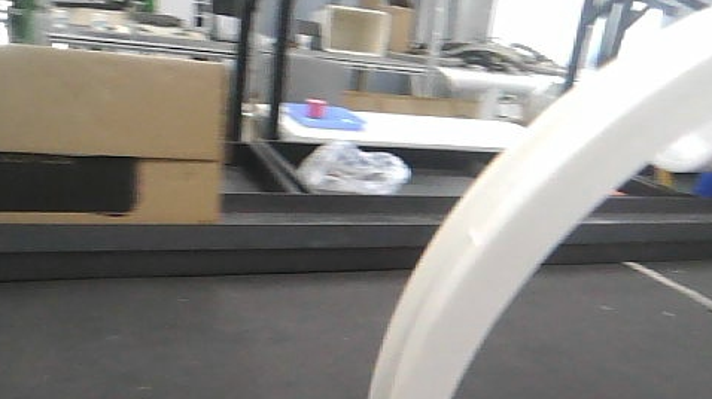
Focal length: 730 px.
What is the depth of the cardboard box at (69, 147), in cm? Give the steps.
Real span ≈ 19.6 cm
Opposite edges: (69, 222), (71, 51)
Span in pixels = √((71 − 69)² + (222 − 51)²) = 171 px
Depth = focal length × real span / span in pixels = 730 × 19.6 / 171 = 83.7 cm
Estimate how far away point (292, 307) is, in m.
0.951
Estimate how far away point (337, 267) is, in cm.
102.9
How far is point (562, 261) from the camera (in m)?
1.212
